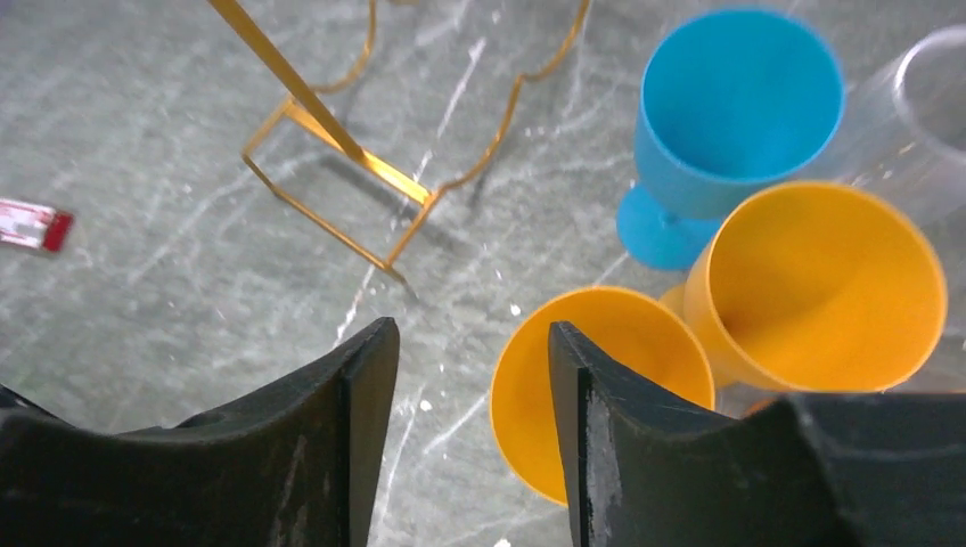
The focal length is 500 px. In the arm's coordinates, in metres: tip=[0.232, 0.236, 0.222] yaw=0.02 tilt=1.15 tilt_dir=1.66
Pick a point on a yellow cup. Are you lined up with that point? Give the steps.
Yellow cup: pixel (641, 335)
Going straight down, the gripper lands at: (494, 351)
Gap right in the picture ~ 0.059 m
Gap up in the picture ~ 0.009 m
Picture right, in the arm's axes = (cos(yaw), sin(yaw)) = (cos(0.02), sin(0.02)) = (1.000, 0.020)
Picture up, in the arm's axes = (-sin(yaw), cos(yaw)) = (-0.020, 1.000)
Move = gap right * picture right + gap up * picture up = 0.059 * (1.000, 0.020) + 0.009 * (-0.020, 1.000) = (0.059, 0.010) m
New position = tip + move = (0.232, 0.236) + (0.059, 0.010) = (0.291, 0.246) m
Distance to move = sqrt(0.059**2 + 0.010**2) = 0.060 m
Lined up (within 0.02 m)? 0.060 >= 0.02, so no
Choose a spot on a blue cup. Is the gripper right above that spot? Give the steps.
Blue cup: pixel (743, 90)
Going straight down, the gripper lands at: (494, 351)
Gap right in the picture ~ 0.123 m
Gap up in the picture ~ 0.138 m
Picture right, in the arm's axes = (cos(yaw), sin(yaw)) = (cos(0.02), sin(0.02)) = (1.000, 0.020)
Picture up, in the arm's axes = (-sin(yaw), cos(yaw)) = (-0.020, 1.000)
Move = gap right * picture right + gap up * picture up = 0.123 * (1.000, 0.020) + 0.138 * (-0.020, 1.000) = (0.120, 0.140) m
New position = tip + move = (0.232, 0.236) + (0.120, 0.140) = (0.352, 0.376) m
Distance to move = sqrt(0.120**2 + 0.140**2) = 0.184 m
Lined up (within 0.02 m)? 0.184 >= 0.02, so no
